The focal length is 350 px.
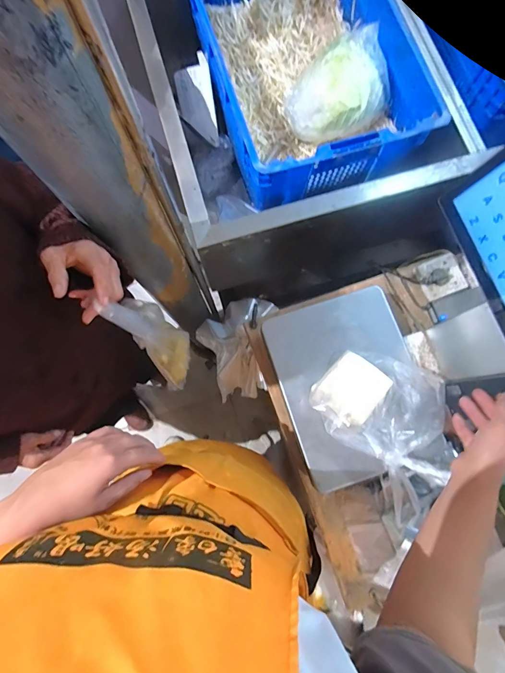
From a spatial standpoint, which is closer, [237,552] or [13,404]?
[237,552]

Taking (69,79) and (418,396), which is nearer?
(69,79)

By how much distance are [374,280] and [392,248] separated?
0.824 m

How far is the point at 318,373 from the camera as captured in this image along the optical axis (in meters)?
0.674

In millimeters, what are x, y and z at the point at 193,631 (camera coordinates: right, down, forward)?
(-36, 179, 211)

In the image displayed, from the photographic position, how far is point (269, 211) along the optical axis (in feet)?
2.368

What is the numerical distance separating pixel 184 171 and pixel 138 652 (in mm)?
761

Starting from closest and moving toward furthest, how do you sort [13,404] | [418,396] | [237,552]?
[237,552], [13,404], [418,396]

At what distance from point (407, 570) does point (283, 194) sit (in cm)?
73.2

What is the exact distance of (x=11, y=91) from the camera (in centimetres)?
26.9

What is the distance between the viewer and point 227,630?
8.58 inches

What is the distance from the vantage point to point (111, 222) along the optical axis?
0.457 metres

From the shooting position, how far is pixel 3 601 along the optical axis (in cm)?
22.3

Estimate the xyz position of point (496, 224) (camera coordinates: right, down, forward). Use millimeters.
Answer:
(267, -123, 382)

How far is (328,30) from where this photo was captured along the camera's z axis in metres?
0.940

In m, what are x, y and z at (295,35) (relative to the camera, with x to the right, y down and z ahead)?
(0.116, -0.803, 0.931)

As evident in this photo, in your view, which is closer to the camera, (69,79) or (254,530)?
(69,79)

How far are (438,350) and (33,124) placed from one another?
2.359 feet

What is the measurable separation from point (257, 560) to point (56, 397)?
0.489 meters

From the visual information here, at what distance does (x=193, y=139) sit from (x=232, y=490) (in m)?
0.919

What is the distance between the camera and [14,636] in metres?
0.202

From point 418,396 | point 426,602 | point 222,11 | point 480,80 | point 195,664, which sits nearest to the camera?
point 195,664

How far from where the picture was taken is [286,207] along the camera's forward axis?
28.45 inches
